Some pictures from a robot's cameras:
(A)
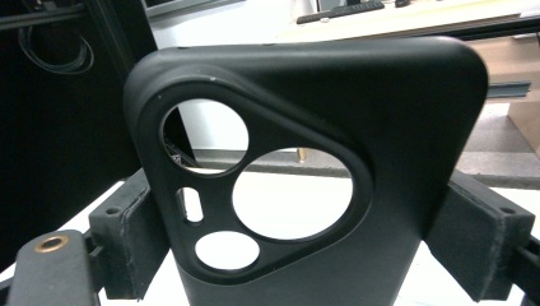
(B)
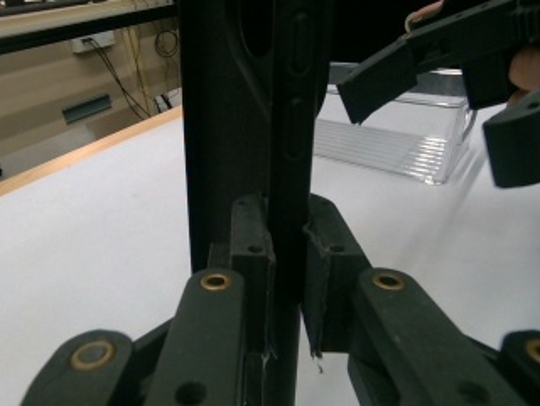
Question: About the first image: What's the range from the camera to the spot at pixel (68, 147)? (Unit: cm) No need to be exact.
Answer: Its depth is about 130 centimeters.

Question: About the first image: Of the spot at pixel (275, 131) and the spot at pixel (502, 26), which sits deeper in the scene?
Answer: The more distant is the spot at pixel (502, 26).

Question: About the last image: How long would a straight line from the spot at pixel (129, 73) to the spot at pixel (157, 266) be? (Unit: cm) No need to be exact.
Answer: About 151 centimeters, straight-line.

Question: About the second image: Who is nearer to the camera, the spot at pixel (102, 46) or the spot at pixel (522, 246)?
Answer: The nearer one is the spot at pixel (522, 246).

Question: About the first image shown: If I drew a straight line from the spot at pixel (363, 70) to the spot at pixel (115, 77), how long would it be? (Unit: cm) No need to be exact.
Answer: Best guess: 169 centimeters.

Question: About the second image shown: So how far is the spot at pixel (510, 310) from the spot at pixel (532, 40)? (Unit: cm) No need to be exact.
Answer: 14 centimeters

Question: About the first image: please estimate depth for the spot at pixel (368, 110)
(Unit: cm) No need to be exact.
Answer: It's 6 centimeters away.

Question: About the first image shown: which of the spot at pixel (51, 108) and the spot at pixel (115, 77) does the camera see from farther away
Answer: the spot at pixel (115, 77)

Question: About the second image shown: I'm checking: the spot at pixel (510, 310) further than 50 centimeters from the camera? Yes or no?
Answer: No

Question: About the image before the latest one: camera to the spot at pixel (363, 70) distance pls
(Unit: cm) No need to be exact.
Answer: Depth: 6 centimeters.

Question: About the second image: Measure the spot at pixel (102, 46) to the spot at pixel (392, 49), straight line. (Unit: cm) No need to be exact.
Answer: About 151 centimeters.

